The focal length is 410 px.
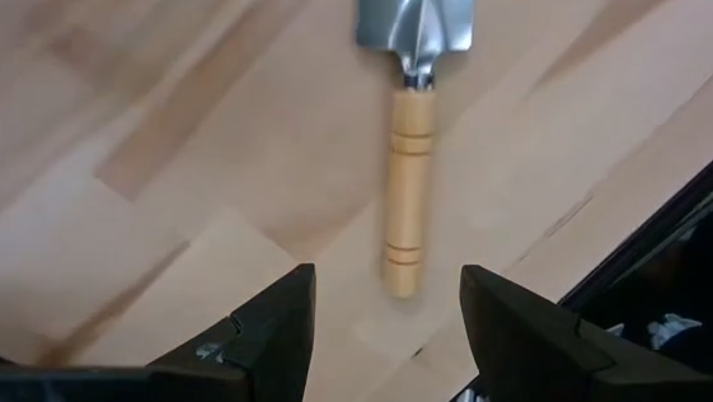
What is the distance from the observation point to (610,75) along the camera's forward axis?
0.206 meters

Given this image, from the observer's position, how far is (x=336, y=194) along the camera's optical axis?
0.583 ft

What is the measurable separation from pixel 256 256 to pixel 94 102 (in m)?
0.082

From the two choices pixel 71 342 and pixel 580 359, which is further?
pixel 71 342

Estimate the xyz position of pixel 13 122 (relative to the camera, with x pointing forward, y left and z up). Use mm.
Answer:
(129, 109, 25)

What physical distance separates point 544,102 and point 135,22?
174 mm

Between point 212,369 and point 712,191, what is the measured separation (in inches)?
12.39

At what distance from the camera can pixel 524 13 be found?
0.177m

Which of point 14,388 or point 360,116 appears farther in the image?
point 360,116

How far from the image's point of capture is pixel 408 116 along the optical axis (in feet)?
0.534

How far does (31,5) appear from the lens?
12.0 cm

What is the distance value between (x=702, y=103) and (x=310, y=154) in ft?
0.750

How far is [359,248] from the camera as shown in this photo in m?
0.192

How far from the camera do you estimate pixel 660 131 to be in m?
0.233

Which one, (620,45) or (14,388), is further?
(620,45)

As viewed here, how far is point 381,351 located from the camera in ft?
0.728

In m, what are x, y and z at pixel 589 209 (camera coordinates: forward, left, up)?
(0.237, -0.133, -0.005)

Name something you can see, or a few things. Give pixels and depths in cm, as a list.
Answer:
- pale wooden handle (404, 173): 17.2 cm
